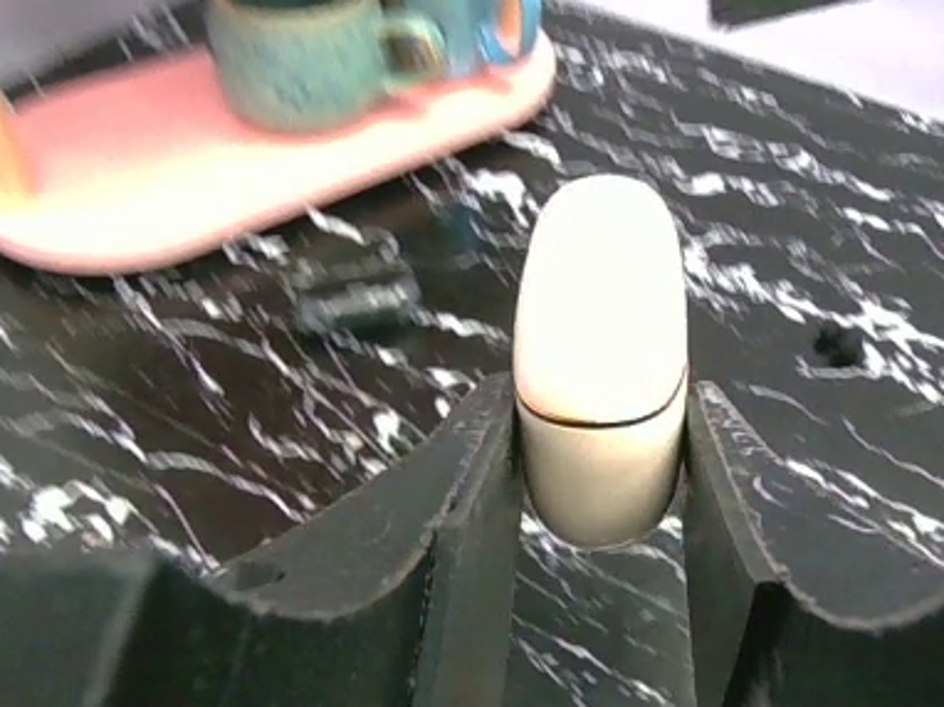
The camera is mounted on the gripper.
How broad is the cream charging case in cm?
2.2

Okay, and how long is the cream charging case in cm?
5.2

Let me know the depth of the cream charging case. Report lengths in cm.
12.1

